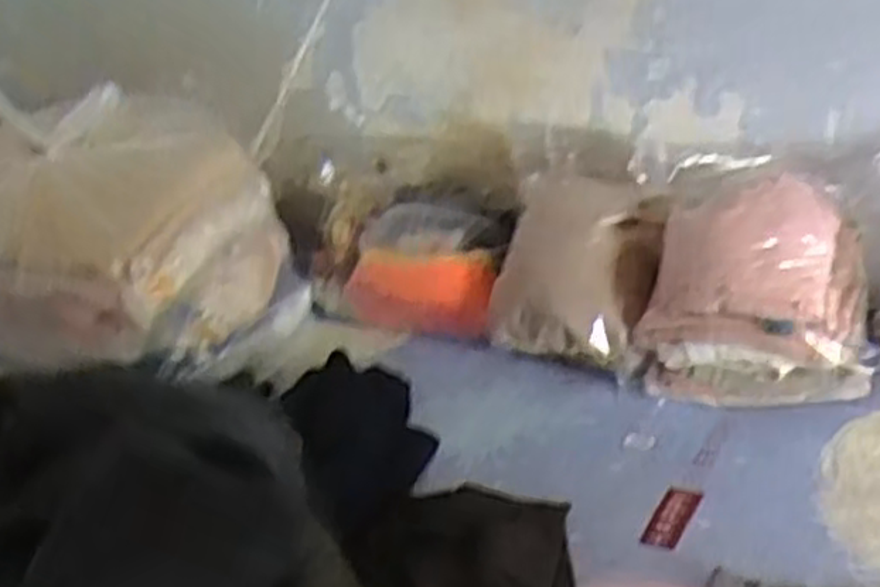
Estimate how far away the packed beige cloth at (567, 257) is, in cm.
98.4
